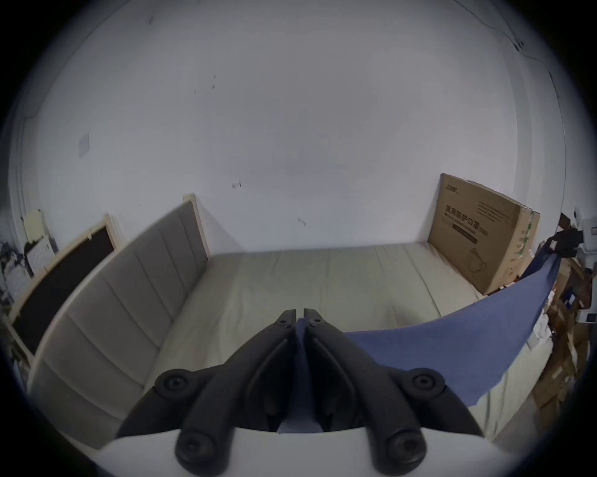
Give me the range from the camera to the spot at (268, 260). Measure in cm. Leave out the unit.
95.2

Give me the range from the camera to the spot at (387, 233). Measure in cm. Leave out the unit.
103.2

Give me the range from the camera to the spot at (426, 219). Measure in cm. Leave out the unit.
99.4

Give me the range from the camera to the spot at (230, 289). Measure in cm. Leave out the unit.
74.8

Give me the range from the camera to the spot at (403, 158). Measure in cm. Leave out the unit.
81.5

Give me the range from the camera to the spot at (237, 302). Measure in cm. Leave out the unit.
68.1

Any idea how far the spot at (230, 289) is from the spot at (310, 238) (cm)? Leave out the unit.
52.5

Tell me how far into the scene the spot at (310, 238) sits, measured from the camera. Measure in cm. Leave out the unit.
102.6

